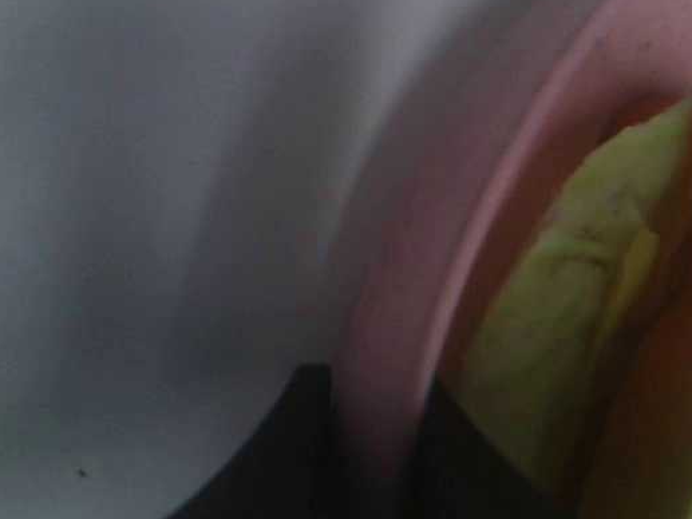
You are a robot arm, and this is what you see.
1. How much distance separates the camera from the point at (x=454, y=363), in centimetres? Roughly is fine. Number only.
12
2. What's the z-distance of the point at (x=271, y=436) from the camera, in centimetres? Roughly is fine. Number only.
9
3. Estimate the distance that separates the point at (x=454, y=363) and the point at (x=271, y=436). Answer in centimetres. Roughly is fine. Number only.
4
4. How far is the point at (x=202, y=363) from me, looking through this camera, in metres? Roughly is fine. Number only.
0.13
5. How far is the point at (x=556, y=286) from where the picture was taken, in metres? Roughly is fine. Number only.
0.12
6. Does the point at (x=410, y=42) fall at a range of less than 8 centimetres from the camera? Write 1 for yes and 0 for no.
0
